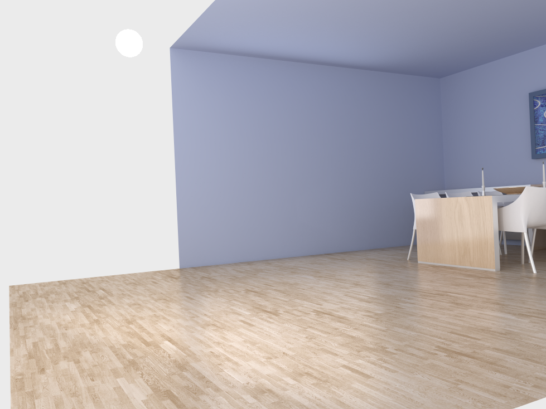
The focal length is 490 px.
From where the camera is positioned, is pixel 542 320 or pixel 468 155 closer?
pixel 542 320

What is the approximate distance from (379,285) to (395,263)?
1524mm

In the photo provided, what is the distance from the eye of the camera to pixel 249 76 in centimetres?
654

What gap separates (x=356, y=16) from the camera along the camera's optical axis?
5292 mm

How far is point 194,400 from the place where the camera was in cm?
183

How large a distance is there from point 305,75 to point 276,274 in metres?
3.17

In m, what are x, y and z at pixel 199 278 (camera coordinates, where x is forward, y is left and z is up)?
(5.05, 0.75, -0.76)

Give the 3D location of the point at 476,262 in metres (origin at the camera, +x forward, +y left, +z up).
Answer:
(4.88, -2.00, -0.57)

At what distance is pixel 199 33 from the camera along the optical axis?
5595mm

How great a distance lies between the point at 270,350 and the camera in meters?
2.44

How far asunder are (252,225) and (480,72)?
4.21 metres

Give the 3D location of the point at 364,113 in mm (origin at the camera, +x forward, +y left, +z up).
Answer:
(7428, -1371, 1367)

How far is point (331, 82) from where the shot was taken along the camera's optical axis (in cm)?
715

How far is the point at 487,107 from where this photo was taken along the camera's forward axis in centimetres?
742

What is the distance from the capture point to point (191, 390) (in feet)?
6.37

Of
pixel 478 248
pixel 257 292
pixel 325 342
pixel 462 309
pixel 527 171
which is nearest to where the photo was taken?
pixel 325 342

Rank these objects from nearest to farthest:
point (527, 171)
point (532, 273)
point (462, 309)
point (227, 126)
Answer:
point (462, 309) < point (532, 273) < point (227, 126) < point (527, 171)

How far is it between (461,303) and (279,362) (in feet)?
5.36

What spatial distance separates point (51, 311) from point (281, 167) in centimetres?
376

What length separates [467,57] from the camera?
278 inches

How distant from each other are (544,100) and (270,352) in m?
5.89

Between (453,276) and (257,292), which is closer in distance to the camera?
(257,292)

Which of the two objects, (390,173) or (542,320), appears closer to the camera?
(542,320)
